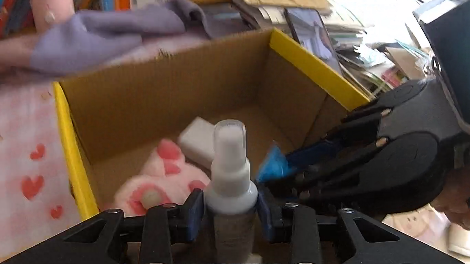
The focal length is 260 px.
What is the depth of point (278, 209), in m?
0.107
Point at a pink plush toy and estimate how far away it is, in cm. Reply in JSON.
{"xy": [166, 179], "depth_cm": 17.4}
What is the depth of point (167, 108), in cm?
27.0
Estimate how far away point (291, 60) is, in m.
0.275
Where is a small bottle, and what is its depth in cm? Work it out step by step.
Pixel: (230, 196)
Edge pixels: (204, 191), (257, 191)
Size in the image = 257 - 204 = 53 px
Actual size: about 2.6 cm
Distance from the camera = focal length * actual size / size in the image = 260 * 2.6 / 53 = 12.8 cm
